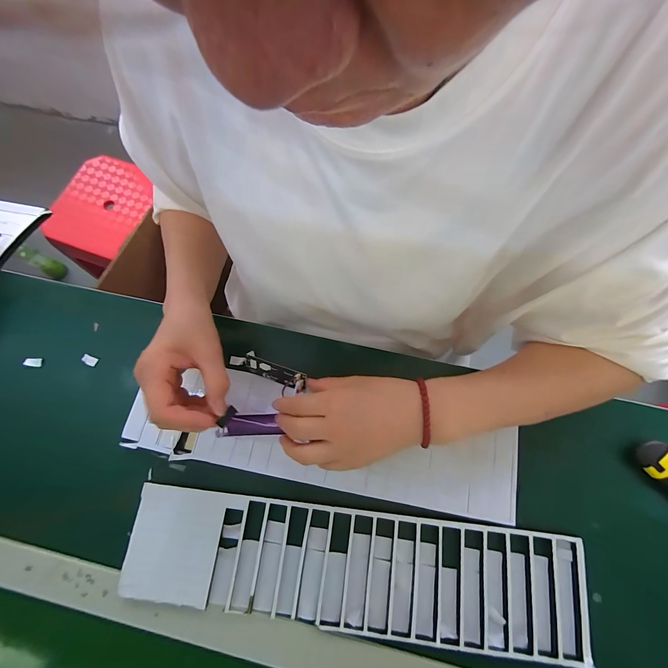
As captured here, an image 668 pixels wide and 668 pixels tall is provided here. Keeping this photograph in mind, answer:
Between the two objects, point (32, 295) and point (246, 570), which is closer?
point (246, 570)

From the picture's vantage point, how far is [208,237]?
397 millimetres

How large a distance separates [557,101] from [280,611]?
1.537ft

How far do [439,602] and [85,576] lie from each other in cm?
37.4

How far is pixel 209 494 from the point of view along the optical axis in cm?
34.0

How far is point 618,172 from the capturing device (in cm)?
18.7

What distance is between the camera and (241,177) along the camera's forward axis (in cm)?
24.3

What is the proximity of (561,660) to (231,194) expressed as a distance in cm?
52.8

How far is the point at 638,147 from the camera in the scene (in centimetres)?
17.5

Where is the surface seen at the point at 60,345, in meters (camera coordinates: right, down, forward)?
(-0.480, 0.021, 0.534)

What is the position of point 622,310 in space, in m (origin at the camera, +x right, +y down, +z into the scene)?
(0.228, -0.018, 0.240)

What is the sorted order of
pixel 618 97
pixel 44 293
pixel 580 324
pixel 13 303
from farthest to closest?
1. pixel 44 293
2. pixel 13 303
3. pixel 580 324
4. pixel 618 97

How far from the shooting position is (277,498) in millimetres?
337

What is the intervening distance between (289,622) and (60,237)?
0.956 meters

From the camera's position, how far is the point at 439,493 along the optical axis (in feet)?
1.086

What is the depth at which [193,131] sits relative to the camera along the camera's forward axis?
0.233m

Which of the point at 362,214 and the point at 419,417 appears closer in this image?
the point at 362,214

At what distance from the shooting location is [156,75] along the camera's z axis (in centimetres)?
21.6

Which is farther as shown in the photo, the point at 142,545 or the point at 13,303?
the point at 13,303

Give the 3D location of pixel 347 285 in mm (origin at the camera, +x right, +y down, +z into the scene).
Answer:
(13, -46, 286)

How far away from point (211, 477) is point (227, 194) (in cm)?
30.0

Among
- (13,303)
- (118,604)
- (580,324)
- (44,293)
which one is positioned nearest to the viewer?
(580,324)

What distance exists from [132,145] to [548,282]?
41.9 cm
